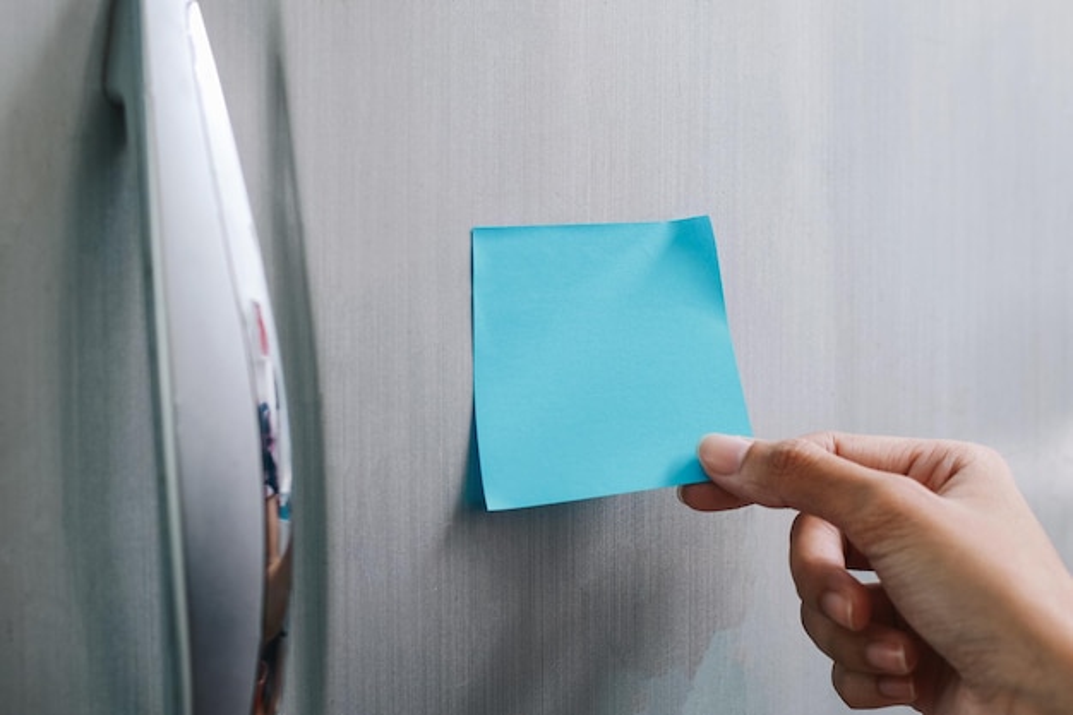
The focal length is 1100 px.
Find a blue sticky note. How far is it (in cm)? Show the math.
Location: (599, 360)
Edge pixels: (537, 504), (650, 223)
Apparent span = sqrt((650 - 537)^2 + (504 - 223)^2) = 303 px
True span: about 8.3 cm
Depth = focal length * true span / apparent span = 1100 * 8.3 / 303 = 30.1 cm
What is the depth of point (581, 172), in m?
0.301
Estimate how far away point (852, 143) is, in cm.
34.3
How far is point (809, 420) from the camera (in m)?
0.339
